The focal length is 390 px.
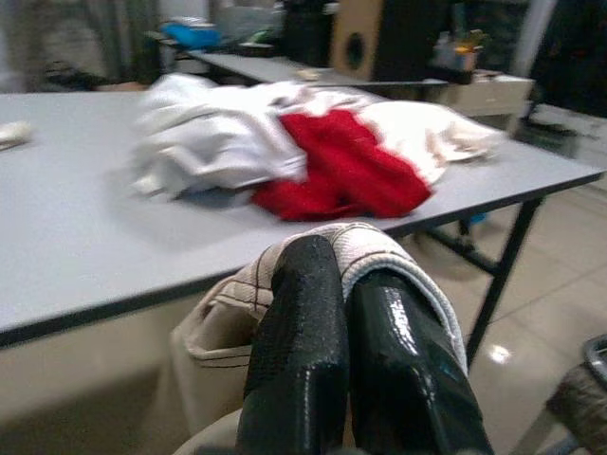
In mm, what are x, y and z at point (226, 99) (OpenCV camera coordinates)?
(-86, -141, 414)

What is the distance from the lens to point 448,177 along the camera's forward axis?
1.717ft

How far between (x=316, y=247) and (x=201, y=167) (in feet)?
1.004

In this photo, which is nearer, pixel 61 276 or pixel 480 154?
pixel 61 276

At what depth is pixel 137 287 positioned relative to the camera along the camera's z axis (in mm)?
289

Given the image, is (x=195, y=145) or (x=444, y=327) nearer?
(x=444, y=327)

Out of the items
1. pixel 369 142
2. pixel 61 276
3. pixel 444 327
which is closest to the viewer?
pixel 444 327

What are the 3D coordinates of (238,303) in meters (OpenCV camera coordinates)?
(-0.019, 0.021, 0.108)

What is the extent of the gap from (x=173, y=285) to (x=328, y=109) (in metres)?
0.405

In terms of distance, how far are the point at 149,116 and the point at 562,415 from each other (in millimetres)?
774

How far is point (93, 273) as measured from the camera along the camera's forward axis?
302 mm

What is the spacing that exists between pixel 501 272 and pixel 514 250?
0.182ft

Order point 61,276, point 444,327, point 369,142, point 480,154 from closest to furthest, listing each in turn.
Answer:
point 444,327 → point 61,276 → point 369,142 → point 480,154

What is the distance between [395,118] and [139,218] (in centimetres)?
45.1

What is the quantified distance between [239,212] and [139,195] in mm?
104

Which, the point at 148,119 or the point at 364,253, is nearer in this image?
the point at 364,253

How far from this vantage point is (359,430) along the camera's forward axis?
0.210ft

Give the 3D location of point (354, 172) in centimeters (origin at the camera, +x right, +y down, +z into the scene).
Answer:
(4.7, -5.8, 38.7)

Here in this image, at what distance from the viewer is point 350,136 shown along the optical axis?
403mm

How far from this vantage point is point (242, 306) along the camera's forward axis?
0.107m

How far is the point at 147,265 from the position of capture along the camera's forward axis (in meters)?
0.315

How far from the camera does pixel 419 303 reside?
70 millimetres

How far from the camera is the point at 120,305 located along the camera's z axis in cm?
28.1
